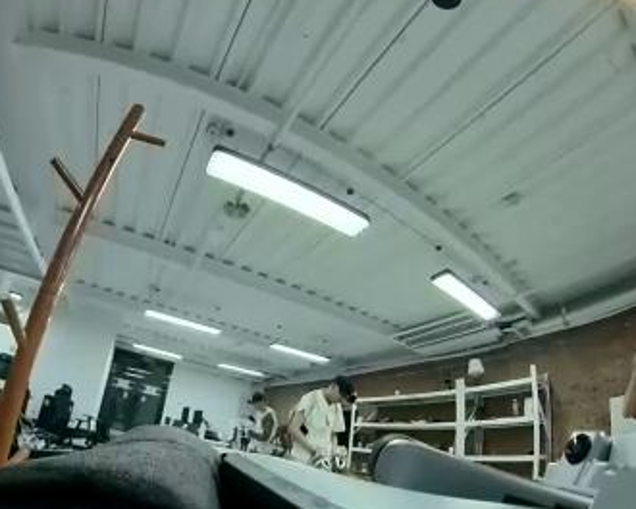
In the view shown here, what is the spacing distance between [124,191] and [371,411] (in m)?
5.005

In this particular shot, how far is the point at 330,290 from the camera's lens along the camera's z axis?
3784 mm

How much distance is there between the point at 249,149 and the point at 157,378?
14.628ft

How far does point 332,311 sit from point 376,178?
90.62 inches

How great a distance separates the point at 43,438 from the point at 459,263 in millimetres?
4262

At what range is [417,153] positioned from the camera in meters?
2.139

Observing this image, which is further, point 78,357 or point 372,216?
point 78,357

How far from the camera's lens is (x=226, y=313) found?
4412mm

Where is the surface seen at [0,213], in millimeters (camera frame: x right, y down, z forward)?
(-1509, -310, 901)

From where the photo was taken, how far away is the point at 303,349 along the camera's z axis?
16.633ft

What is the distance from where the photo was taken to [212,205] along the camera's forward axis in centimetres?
250.9

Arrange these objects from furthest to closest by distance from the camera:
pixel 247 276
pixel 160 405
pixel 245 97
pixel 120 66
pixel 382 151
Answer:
pixel 160 405 → pixel 247 276 → pixel 382 151 → pixel 245 97 → pixel 120 66

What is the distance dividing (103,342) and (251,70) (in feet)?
16.496

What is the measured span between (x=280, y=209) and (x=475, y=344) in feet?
12.492

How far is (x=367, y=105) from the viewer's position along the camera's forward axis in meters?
1.838

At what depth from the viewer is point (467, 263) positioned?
3163 mm

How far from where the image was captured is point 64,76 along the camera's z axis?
1.317 m

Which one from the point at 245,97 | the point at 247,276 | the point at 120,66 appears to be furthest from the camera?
the point at 247,276

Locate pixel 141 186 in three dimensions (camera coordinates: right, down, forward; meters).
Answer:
(-1.465, -0.663, 2.227)

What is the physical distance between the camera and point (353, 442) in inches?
179.94

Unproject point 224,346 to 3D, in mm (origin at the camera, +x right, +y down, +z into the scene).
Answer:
(-1561, 1580, 4698)

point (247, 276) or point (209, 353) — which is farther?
point (209, 353)

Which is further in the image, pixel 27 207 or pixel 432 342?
pixel 432 342
